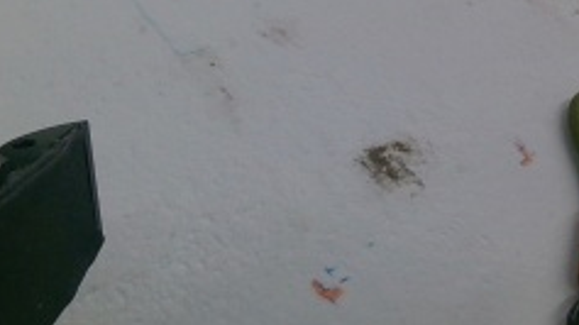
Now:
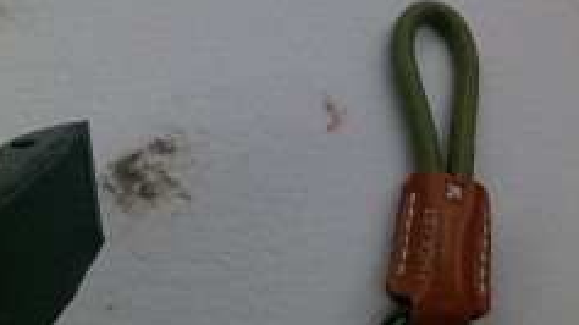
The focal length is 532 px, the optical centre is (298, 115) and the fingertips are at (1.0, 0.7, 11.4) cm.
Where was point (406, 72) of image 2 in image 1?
out of view
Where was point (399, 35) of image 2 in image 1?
[576, 107]
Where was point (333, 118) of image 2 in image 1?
[524, 156]
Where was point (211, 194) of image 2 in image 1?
[438, 186]
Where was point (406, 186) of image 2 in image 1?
out of view
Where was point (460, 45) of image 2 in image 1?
out of view
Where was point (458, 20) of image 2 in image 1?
out of view
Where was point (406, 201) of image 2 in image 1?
out of view
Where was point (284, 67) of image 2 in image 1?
[486, 113]
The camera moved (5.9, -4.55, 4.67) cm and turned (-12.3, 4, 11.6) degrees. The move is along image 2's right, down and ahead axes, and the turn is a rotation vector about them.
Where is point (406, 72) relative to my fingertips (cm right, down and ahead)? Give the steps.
In image 1: out of view, so can't triangulate
Depth by eye ≈ 16.2 cm
Right of the camera = (x - centre x) · depth / focal length = (406 - 298) · 16.2 / 532 = 3.3 cm
Down from the camera = (y - centre y) · depth / focal length = (72 - 115) · 16.2 / 532 = -1.3 cm
From the fingertips = (right, down, depth) - fingertips = (3.3, -1.3, 16.2) - (1.0, 0.7, 11.4) = (2.3, -2.0, 4.8) cm
If I closed now, would that point be between the fingertips? no
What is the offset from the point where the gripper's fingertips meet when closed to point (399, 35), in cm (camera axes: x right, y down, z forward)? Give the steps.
In image 1: (576, 107)
Lens distortion: small
With the camera's turn undone = (576, 107) rotated by (12.3, -4, -11.6) degrees = (521, -60)
Disparity in x = 521 - 399 = 122 px
Pixels from centre = 521 - 298 = 223 px
Depth = (focal length · move right - pixels from centre · move ahead) / disparity = (532 · 5.9 - 223 · 4.67) / 122 = (3138.8 - 1041.41) / 122 = 2097.39 / 122 = 17.2 cm
Right of the camera = (x - centre x) · depth / focal length = (399 - 298) · 17.2 / 532 = 3.3 cm
Down from the camera = (y - centre y) · depth / focal length = (35 - 115) · 17.2 / 532 = -2.6 cm
From the fingertips = (right, down, depth) - fingertips = (3.3, -2.6, 17.2) - (1.0, 0.7, 11.4) = (2.3, -3.3, 5.8) cm
If I closed now, would that point be between the fingertips? no
